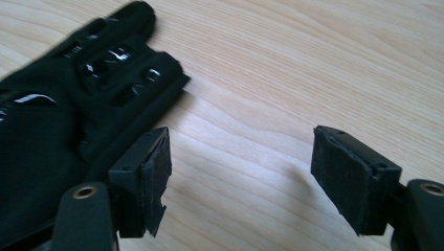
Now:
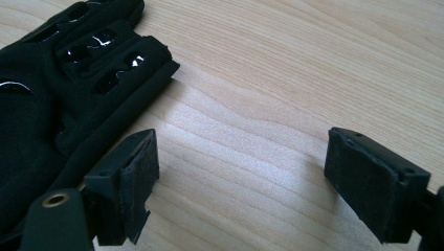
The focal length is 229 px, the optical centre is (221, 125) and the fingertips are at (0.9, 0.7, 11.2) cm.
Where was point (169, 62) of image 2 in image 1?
[180, 75]
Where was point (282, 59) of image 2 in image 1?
[286, 71]
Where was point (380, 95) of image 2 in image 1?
[379, 107]
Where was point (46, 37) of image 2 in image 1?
[68, 52]
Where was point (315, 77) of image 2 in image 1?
[318, 90]
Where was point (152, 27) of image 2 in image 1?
[164, 41]
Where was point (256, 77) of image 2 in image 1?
[261, 89]
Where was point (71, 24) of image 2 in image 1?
[92, 40]
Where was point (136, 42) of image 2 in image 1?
[151, 57]
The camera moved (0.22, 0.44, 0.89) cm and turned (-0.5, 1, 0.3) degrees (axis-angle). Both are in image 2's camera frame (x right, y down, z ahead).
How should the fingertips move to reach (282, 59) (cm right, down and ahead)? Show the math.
Match in image 1: (286, 71)
Lens distortion: small, but there's too little parallax to triangulate reliably
Depth by eye ~ 13.9 cm
Right of the camera = (x - centre x) * depth / focal length = (282 - 221) * 13.9 / 229 = 3.7 cm
Down from the camera = (y - centre y) * depth / focal length = (59 - 125) * 13.9 / 229 = -4.0 cm
Offset = (right, down, depth) - fingertips = (3.7, -4.0, 13.9) - (0.9, 0.7, 11.2) = (2.8, -4.7, 2.7) cm
Would closing now pinch that exact spot? no
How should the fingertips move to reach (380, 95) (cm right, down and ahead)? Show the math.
Match in image 1: (379, 107)
Lens distortion: small
Corrected for the turn = (379, 107) rotated by (0.5, -1, -0.3) degrees = (373, 104)
Shift in y = 104 - 95 = 9 px, too small to triangulate
Depth by eye ~ 12.5 cm
Right of the camera = (x - centre x) * depth / focal length = (380 - 221) * 12.5 / 229 = 8.7 cm
Down from the camera = (y - centre y) * depth / focal length = (95 - 125) * 12.5 / 229 = -1.6 cm
Offset = (right, down, depth) - fingertips = (8.7, -1.6, 12.5) - (0.9, 0.7, 11.2) = (7.8, -2.3, 1.3) cm
Would closing now pinch that exact spot? no
